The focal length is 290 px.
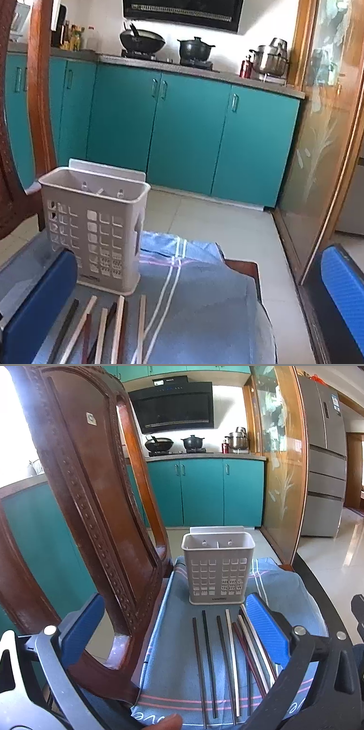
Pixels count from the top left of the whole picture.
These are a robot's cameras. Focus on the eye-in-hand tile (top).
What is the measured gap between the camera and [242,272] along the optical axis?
49.6cm

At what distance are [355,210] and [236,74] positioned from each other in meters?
1.275

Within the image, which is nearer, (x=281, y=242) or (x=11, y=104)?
(x=11, y=104)

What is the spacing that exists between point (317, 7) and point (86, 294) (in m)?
2.000

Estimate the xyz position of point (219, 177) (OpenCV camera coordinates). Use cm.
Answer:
(23.0, -2.9, 181.5)

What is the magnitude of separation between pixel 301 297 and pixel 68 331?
102.4 cm

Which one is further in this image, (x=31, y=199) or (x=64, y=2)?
(x=64, y=2)

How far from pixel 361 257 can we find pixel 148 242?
4.786 ft

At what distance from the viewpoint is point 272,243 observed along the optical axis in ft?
4.927

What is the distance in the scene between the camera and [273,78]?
6.440 ft

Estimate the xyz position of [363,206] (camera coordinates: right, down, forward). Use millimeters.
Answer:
(1122, 172, 1567)

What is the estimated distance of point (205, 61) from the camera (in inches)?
72.24

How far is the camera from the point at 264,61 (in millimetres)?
1882

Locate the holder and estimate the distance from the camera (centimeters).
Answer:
[94,233], 37.6 centimeters

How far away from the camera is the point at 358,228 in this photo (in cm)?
161.9

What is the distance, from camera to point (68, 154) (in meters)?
1.608

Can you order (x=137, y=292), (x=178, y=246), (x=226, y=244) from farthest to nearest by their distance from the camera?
(x=226, y=244)
(x=178, y=246)
(x=137, y=292)

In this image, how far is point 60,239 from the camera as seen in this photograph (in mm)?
391

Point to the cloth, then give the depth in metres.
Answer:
(205, 356), 0.316 metres
